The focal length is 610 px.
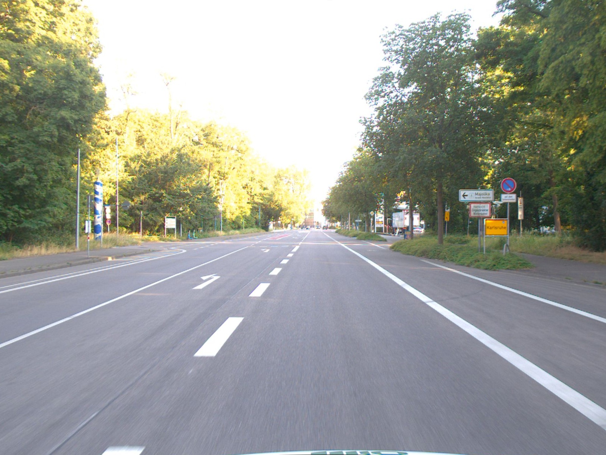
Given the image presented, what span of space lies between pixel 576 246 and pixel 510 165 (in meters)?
31.1

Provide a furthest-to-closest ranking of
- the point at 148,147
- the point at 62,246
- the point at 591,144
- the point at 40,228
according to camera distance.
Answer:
the point at 148,147 → the point at 62,246 → the point at 40,228 → the point at 591,144

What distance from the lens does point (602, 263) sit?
24464 mm

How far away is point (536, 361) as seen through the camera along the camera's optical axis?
713cm

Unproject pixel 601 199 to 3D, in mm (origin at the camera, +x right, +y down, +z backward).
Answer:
(14734, -1327, -29631)

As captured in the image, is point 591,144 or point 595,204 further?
point 595,204

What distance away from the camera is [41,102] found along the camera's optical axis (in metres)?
33.7

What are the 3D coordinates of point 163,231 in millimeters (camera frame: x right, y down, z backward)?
(-15658, 375, -69225)

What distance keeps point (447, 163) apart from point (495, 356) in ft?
71.3

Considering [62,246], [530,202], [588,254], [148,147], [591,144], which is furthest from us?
[148,147]

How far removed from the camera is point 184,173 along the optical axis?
67326mm

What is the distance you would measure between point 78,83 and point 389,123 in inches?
605

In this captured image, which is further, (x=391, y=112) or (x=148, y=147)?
(x=148, y=147)

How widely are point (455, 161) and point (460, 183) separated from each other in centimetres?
567

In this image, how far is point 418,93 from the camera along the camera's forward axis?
99.3 ft

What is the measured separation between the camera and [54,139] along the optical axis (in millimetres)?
30380

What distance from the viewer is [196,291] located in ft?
49.6

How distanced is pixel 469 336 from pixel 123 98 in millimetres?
75211

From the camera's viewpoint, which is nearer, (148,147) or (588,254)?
(588,254)

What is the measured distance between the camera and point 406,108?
30.6 metres

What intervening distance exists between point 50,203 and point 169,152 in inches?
1390

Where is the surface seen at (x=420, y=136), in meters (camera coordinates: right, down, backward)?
(6.50, -4.79, -33.46)

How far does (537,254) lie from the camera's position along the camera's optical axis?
31947 millimetres
